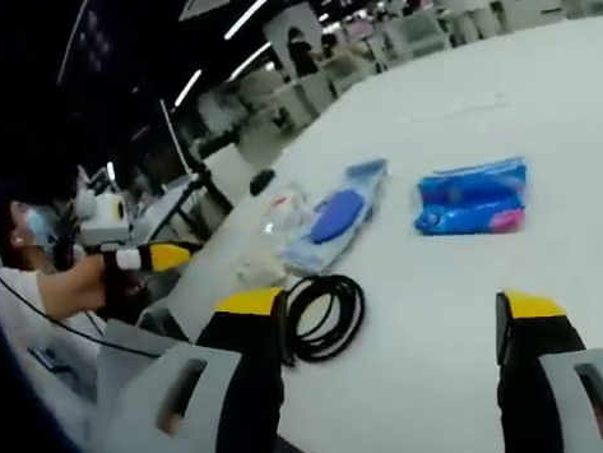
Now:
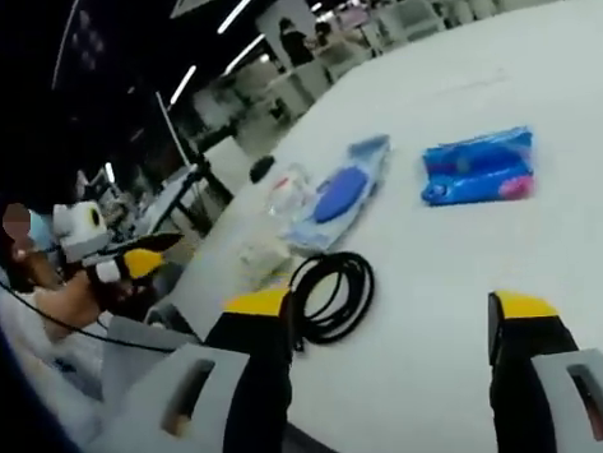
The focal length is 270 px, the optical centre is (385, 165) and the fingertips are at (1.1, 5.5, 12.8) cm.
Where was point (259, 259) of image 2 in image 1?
[255, 276]
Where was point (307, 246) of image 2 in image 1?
[302, 267]
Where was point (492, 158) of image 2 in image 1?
[484, 191]
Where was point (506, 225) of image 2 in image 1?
[499, 255]
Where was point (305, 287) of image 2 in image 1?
[298, 307]
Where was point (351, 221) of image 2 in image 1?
[346, 244]
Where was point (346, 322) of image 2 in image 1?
[336, 342]
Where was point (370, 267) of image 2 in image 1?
[361, 290]
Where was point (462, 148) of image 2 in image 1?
[455, 179]
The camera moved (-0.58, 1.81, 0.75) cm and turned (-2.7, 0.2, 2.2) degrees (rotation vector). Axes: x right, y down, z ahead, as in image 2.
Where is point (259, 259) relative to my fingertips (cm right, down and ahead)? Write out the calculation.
Match in image 1: (255, 276)
Lens distortion: too large to triangulate
Depth by eye ≈ 31.1 cm
Right of the camera ≈ -16.4 cm
Down from the camera ≈ 12.3 cm
From the fingertips = (right, down, depth) - fingertips = (-16.4, 12.3, 31.1) - (1.1, 5.5, 12.8) = (-17.5, 6.8, 18.3) cm
Between the fingers? no
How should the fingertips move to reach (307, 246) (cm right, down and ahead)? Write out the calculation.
Match in image 1: (302, 267)
Lens distortion: too large to triangulate
Depth by eye ≈ 32.5 cm
Right of the camera ≈ -9.9 cm
Down from the camera ≈ 10.4 cm
From the fingertips = (right, down, depth) - fingertips = (-9.9, 10.4, 32.5) - (1.1, 5.5, 12.8) = (-11.0, 4.9, 19.7) cm
Between the fingers? no
